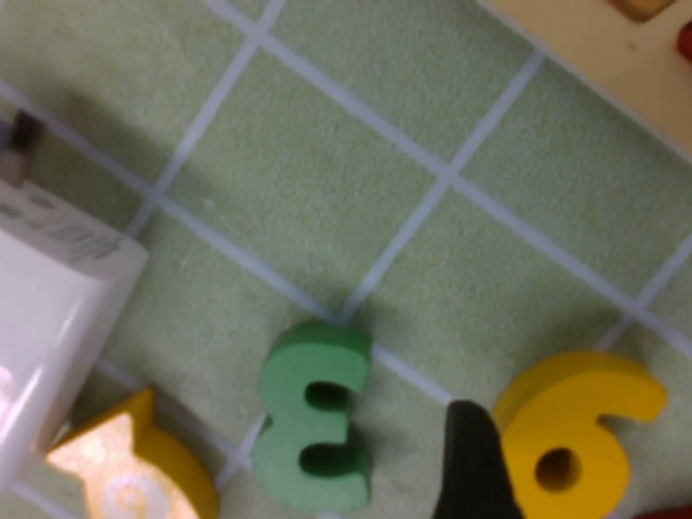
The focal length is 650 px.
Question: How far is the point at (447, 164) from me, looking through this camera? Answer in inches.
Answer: 5.3 in.

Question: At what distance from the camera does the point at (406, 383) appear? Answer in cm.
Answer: 14.7 cm.

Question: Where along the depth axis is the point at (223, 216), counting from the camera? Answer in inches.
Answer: 5.6 in.

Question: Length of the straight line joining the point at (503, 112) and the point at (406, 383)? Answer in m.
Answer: 0.062 m.

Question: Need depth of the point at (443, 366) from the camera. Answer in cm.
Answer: 14.5 cm.

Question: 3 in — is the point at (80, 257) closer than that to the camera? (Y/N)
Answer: N.

